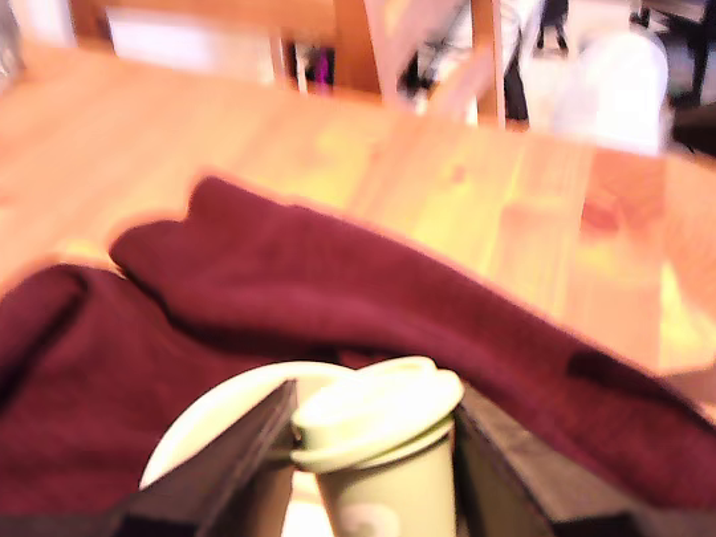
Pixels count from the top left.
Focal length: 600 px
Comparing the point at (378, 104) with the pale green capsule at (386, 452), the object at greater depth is the point at (378, 104).
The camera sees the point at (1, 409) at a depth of 26.2 cm.
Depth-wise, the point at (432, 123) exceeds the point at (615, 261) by 10.5 cm.
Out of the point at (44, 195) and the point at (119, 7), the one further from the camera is the point at (119, 7).
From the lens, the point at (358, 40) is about 49.6 cm away.
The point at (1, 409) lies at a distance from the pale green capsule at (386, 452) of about 22.7 cm.
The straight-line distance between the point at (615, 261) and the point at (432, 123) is 17.3 cm.
